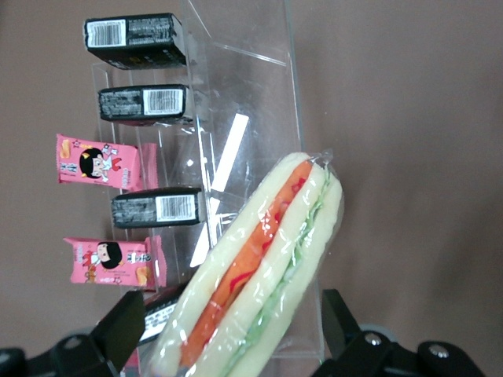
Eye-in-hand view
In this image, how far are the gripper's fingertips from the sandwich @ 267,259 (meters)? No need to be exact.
0.02m

